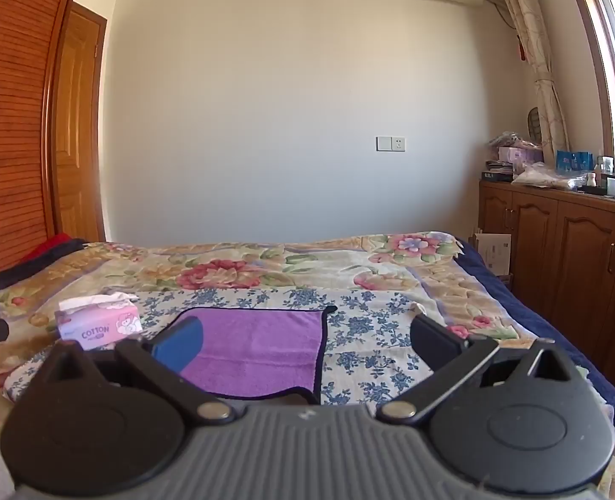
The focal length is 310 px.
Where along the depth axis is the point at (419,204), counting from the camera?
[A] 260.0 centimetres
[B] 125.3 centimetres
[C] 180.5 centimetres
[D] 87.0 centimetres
[C] 180.5 centimetres
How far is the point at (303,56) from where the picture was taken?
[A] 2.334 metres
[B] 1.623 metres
[B] 1.623 metres
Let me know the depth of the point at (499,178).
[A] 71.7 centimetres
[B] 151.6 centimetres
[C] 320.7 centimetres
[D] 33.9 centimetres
[B] 151.6 centimetres
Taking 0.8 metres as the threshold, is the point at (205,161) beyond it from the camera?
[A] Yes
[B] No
[A] Yes
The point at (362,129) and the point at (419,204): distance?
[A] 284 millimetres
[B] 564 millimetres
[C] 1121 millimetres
[B] 564 millimetres
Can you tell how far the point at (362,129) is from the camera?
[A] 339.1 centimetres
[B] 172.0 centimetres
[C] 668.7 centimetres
[B] 172.0 centimetres
